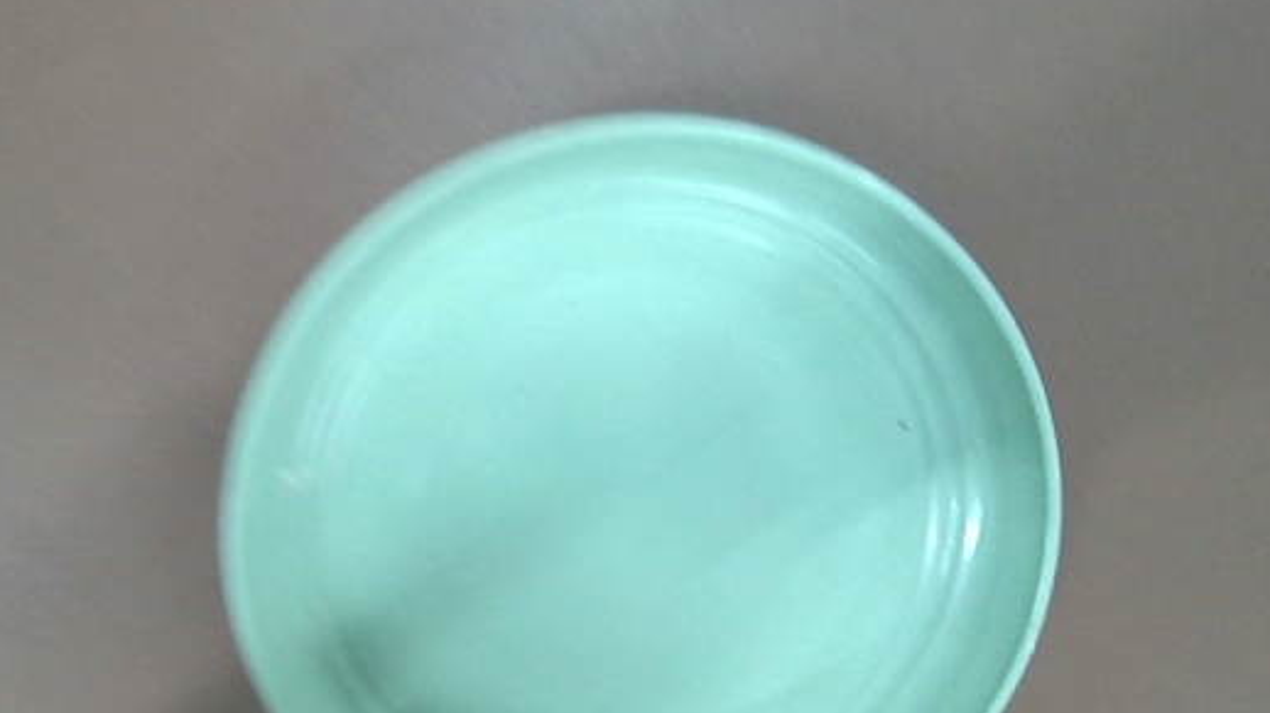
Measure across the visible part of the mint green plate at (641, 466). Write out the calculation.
Real span: about 19.5 cm
Edges: (257, 366), (1044, 609)
Span in the image = sqrt((1044 - 257)^2 + (609 - 366)^2) = 824 px
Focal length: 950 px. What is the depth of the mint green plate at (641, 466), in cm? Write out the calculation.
Distance from the camera = focal length * real span / span in the image = 950 * 19.5 / 824 = 22.5 cm
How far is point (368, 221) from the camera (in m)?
0.232
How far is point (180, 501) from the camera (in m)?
0.248
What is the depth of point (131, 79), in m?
0.222
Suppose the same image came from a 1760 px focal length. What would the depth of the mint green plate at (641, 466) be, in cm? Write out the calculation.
Distance from the camera = focal length * real span / span in the image = 1760 * 19.5 / 824 = 41.7 cm
